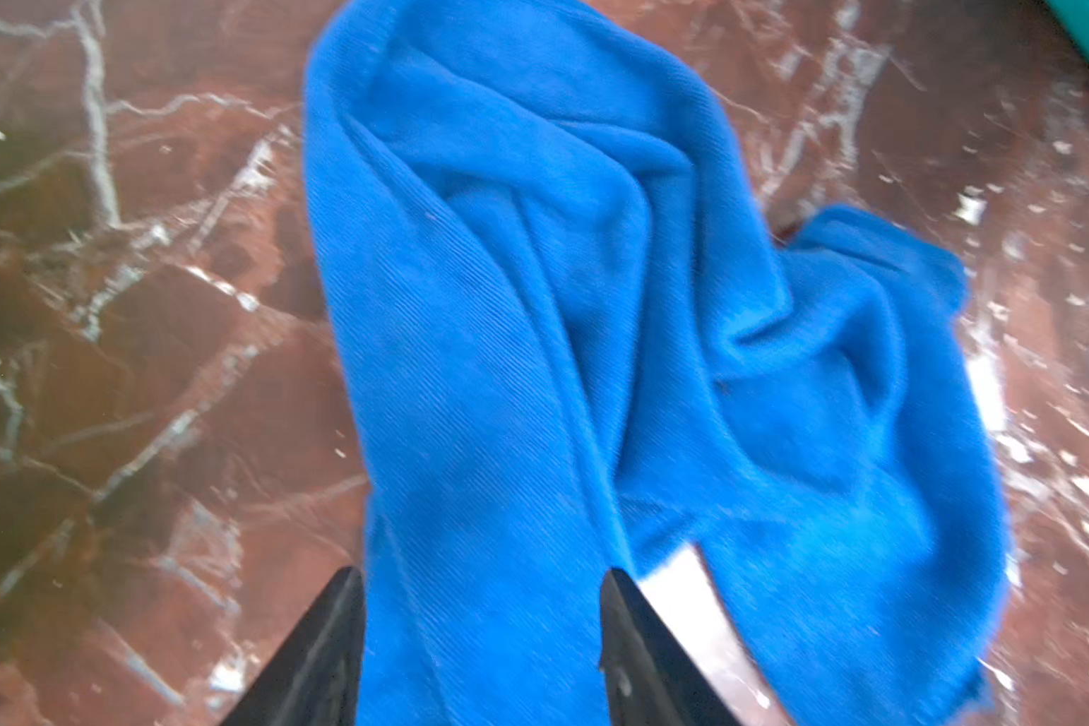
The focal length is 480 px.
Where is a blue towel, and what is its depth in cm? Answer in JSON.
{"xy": [542, 272], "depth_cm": 16.9}
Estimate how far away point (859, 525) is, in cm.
17.5
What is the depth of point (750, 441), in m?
0.156
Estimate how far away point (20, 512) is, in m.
0.164
